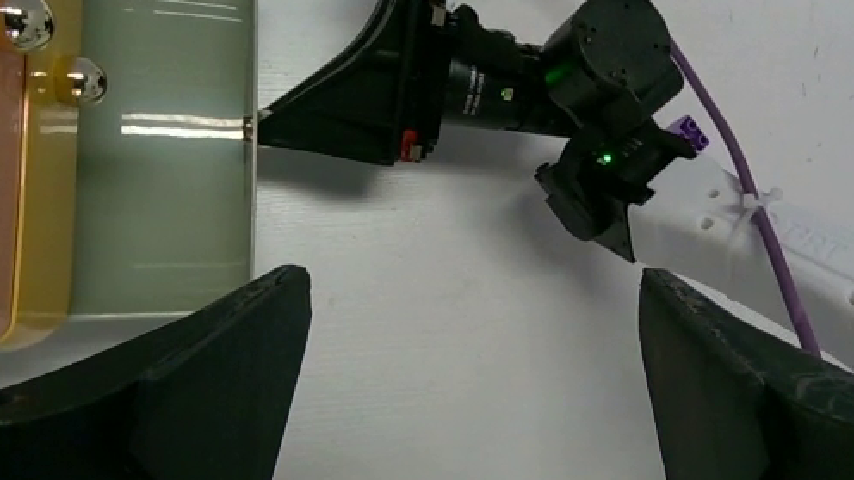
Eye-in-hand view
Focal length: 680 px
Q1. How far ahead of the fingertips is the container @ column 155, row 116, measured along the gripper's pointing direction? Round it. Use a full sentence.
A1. In the pointing direction, the distance still to close between the jaws and the container @ column 155, row 116 is 0.23 meters.

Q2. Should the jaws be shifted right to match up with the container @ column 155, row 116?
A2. No

